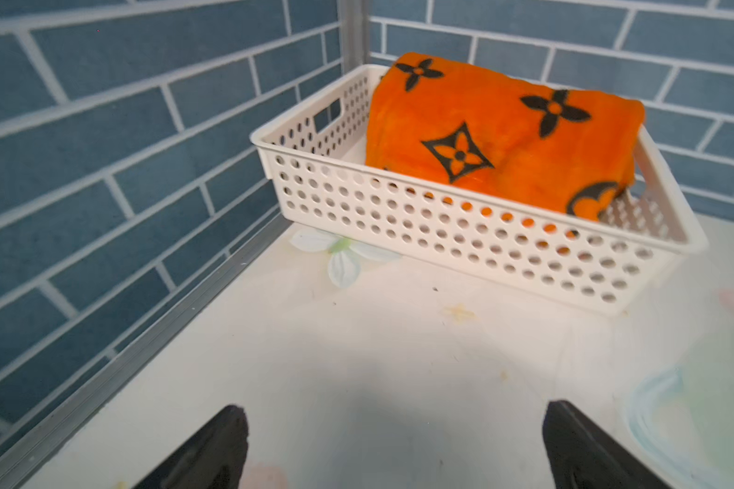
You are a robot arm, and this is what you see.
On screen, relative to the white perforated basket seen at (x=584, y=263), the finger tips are lower.
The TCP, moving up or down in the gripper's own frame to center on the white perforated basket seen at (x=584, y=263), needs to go 0.039 meters down.
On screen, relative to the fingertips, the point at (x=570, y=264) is higher.
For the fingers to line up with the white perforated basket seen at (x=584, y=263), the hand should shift 0.134 meters to the right.
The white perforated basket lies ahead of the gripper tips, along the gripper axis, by 0.126 meters.
